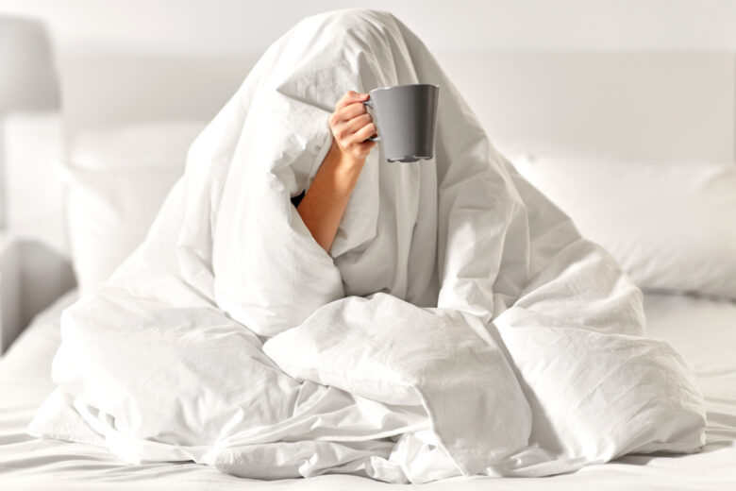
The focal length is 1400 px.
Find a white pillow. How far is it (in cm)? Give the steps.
Pixel: (120, 191)
Edge pixels: (76, 278), (158, 123)
Size in pixels = √((158 - 76)² + (278 - 123)²) = 175 px
True size ≈ 38.4 cm
Depth = focal length × true size / size in pixels = 1400 × 38.4 / 175 = 307.2 cm
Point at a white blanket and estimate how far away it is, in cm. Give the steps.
Pixel: (373, 312)
Edge pixels: (71, 307), (689, 368)
Size in pixels = √((689 - 71)² + (368 - 307)²) = 621 px
True size ≈ 90.1 cm
Depth = focal length × true size / size in pixels = 1400 × 90.1 / 621 = 203.1 cm
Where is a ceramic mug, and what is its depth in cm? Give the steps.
Pixel: (405, 120)
Edge pixels: (402, 85), (409, 161)
Size in pixels = √((409 - 402)² + (161 - 85)²) = 76 px
True size ≈ 10.0 cm
Depth = focal length × true size / size in pixels = 1400 × 10.0 / 76 = 184.2 cm
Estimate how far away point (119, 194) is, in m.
3.050
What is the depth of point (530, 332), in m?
1.906
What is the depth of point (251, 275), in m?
2.091
